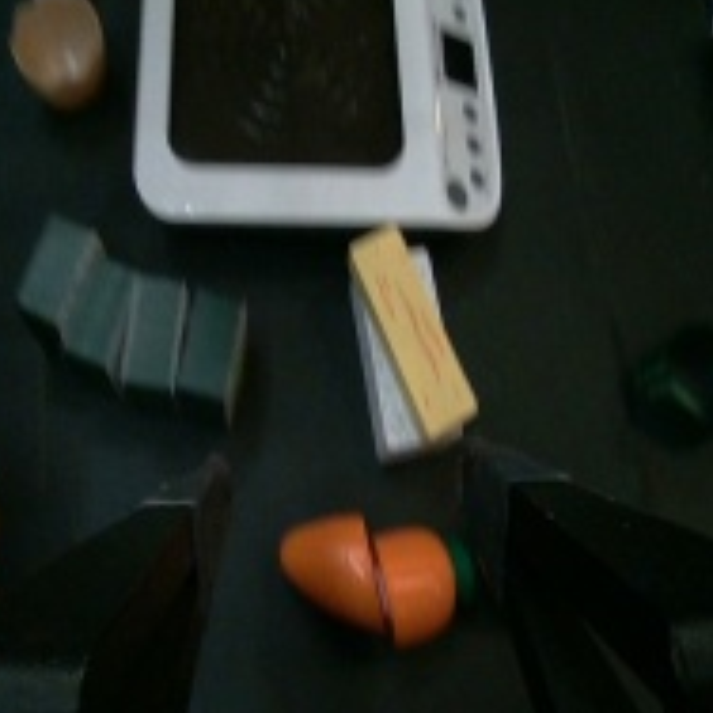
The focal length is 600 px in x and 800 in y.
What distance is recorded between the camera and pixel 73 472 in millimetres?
242

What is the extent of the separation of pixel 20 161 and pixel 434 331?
0.201 metres

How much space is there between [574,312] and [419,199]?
9.2 cm

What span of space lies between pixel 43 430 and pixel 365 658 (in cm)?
15.5

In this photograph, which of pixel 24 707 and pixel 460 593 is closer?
pixel 24 707

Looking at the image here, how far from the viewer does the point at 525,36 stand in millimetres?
342

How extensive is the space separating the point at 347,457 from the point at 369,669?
0.221ft

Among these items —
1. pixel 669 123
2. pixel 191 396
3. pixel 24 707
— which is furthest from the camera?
pixel 669 123

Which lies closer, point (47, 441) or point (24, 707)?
point (24, 707)

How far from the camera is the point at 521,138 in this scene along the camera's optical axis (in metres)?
0.324

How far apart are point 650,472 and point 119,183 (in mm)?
273

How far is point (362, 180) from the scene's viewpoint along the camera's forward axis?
27.4 cm

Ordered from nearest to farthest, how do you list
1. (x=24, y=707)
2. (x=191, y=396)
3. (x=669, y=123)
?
(x=24, y=707) → (x=191, y=396) → (x=669, y=123)

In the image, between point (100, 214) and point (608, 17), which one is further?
point (608, 17)

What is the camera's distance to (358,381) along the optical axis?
274 millimetres

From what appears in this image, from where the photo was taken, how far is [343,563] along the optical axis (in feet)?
0.730

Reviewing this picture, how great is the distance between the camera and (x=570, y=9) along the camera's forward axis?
0.352 meters

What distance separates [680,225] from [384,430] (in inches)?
7.61

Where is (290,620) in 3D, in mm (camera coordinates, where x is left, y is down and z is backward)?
(28, 82, -242)

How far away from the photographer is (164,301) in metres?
0.238

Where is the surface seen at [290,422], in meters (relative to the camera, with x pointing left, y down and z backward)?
(0.030, 0.022, -0.262)

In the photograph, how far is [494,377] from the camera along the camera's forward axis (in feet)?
0.945

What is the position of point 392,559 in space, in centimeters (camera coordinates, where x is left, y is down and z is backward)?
(-1.4, 5.8, -22.8)
